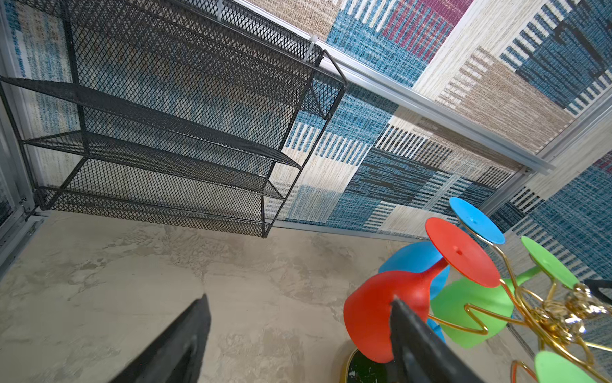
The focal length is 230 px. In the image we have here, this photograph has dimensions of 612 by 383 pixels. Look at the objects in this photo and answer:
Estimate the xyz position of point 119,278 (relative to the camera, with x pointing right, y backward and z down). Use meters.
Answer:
(-0.296, -0.356, 0.129)

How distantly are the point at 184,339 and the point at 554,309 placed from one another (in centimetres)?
32.4

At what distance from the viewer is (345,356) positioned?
0.428 m

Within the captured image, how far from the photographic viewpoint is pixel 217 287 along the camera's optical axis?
415 millimetres

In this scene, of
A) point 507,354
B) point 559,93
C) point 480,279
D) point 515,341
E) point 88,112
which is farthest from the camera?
point 515,341

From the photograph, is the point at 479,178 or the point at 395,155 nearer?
the point at 395,155

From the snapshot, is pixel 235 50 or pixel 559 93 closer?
pixel 235 50

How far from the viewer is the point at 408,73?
0.451 m

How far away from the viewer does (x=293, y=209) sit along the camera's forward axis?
0.622 metres

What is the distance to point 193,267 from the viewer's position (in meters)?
0.420

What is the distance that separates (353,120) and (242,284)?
390 mm

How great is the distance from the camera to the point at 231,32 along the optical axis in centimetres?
30.6

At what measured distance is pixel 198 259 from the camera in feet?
1.421

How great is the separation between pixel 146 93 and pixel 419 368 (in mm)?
466

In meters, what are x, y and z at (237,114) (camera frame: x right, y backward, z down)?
(-0.132, -0.424, -0.138)

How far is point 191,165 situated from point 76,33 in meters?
0.225

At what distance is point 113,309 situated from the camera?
0.328 meters

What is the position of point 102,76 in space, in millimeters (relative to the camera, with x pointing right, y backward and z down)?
(-314, -333, -166)

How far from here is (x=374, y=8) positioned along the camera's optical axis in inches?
14.21

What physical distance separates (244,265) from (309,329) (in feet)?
0.553

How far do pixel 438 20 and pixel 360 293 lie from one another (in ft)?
1.458

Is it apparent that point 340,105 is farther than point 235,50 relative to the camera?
Yes

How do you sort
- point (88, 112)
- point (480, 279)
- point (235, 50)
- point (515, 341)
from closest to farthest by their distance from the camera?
point (480, 279)
point (235, 50)
point (88, 112)
point (515, 341)
